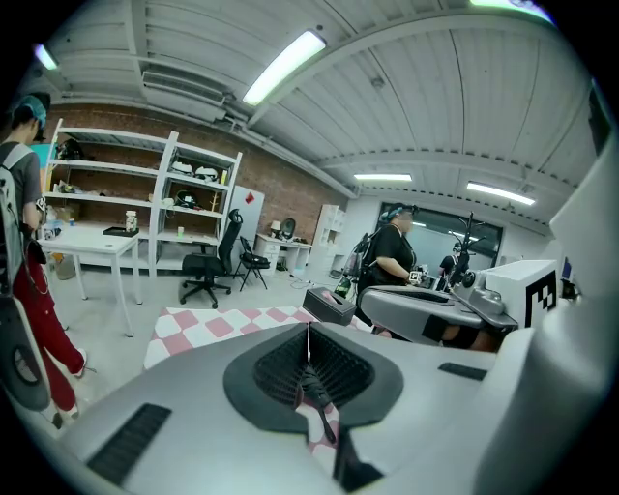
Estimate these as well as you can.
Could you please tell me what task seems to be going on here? People seem to be working with robotic equipment, though the exact task is unclear.
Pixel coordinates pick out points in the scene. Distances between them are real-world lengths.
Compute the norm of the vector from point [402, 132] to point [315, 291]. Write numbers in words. Two hundred sixty-nine centimetres
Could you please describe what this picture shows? A wide fisheye view of a bright workshop-like room with white shelves along a brick wall, black office chairs, a pink and white checkered surface, people standing on either side, and grey and white robotic equipment in the foreground.
